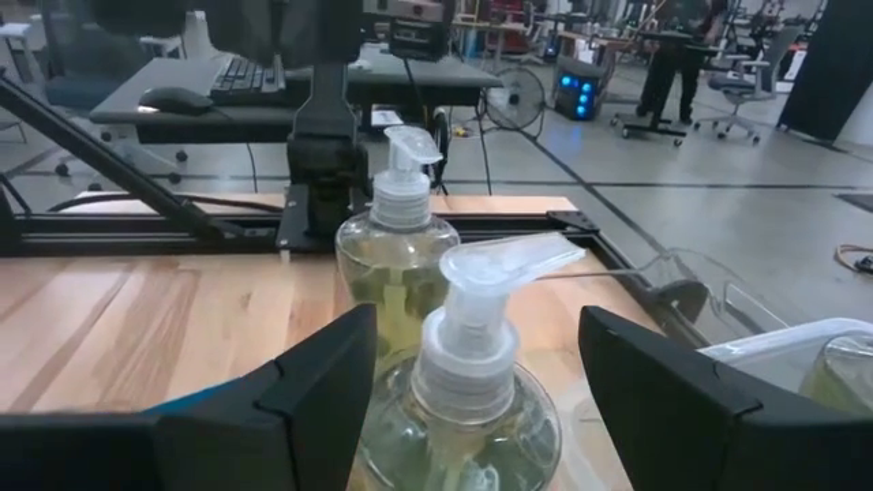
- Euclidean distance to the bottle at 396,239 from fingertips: 0.11 m.
